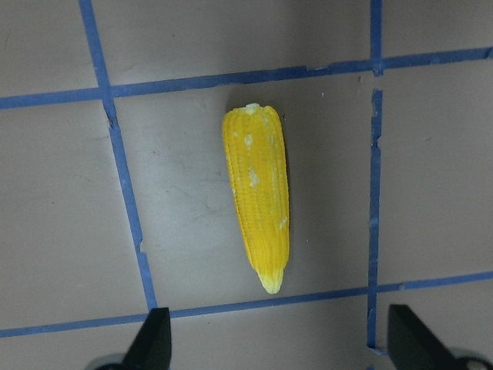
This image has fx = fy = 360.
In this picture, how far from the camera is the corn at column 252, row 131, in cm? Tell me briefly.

Depth: 27.9 cm.

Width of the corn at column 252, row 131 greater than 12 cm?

no

